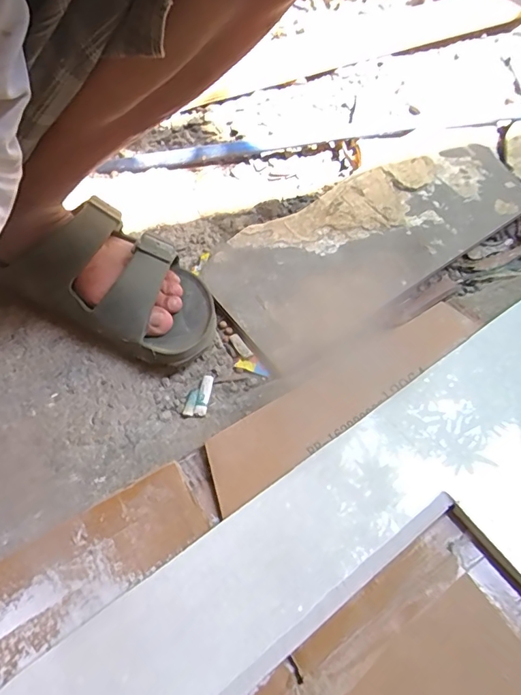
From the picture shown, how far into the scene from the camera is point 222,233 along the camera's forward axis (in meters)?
0.552

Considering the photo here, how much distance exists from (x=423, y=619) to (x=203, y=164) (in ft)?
1.869

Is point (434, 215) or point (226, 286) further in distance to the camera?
point (434, 215)

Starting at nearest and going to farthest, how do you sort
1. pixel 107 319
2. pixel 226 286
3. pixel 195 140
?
pixel 107 319, pixel 226 286, pixel 195 140

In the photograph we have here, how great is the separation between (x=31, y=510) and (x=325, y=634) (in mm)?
237

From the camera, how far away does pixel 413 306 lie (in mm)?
511

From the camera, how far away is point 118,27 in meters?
0.233

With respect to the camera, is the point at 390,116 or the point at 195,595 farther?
the point at 390,116

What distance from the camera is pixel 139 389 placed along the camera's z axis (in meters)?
0.430

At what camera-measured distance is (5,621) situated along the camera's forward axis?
0.314 meters

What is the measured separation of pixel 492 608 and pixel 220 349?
0.975 ft

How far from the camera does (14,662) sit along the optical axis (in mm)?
304

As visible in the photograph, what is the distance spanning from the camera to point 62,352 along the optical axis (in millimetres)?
447

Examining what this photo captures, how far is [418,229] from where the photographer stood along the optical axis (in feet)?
1.820

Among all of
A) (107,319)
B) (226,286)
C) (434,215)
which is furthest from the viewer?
(434,215)

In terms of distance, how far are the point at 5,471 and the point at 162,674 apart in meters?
0.203

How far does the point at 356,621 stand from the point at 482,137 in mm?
748

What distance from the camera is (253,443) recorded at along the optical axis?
1.259ft

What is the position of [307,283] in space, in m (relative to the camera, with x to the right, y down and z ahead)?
(0.052, -0.072, 0.514)

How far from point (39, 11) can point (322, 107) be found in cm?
63.2

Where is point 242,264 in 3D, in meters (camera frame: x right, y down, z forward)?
(-0.020, -0.095, 0.519)

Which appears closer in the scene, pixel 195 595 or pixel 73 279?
pixel 195 595

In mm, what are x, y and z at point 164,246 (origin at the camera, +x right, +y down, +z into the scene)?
(-95, -99, 448)
